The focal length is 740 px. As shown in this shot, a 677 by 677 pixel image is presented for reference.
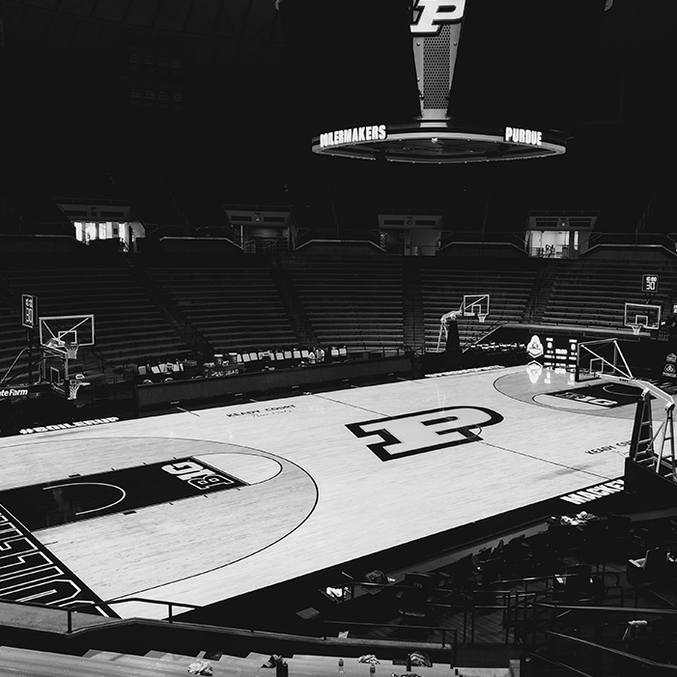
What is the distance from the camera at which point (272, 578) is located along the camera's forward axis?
11.2 metres

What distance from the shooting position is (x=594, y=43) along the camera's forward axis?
19.9m

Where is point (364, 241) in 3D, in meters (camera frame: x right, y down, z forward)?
(1.34, -4.98, 38.24)

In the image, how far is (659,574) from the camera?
10318mm

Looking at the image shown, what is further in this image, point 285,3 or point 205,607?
point 285,3

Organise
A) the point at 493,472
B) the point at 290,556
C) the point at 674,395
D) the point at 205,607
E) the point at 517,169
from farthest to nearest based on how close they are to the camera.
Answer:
the point at 517,169 → the point at 674,395 → the point at 493,472 → the point at 290,556 → the point at 205,607

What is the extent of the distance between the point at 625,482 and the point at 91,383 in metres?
15.8

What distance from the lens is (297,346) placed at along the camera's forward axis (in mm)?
31062

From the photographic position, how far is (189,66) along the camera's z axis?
117 feet

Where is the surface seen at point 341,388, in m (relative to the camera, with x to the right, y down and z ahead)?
(0.10, 1.72, 25.46)

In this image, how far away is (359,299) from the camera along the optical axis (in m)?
34.7

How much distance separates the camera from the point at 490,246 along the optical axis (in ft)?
125

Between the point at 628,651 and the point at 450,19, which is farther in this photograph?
the point at 450,19

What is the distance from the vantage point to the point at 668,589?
33.6 feet

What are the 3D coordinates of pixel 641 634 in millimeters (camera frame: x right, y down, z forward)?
(3409, 3324, 8449)

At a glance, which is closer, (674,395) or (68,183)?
(674,395)

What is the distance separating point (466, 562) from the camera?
1137 centimetres

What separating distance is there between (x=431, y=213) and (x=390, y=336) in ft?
36.1

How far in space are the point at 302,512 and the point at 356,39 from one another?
1194 cm

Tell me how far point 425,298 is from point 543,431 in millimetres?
15991

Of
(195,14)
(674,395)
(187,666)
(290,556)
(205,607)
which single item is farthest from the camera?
(195,14)

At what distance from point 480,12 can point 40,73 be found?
23649mm

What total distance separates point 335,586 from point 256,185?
30578mm
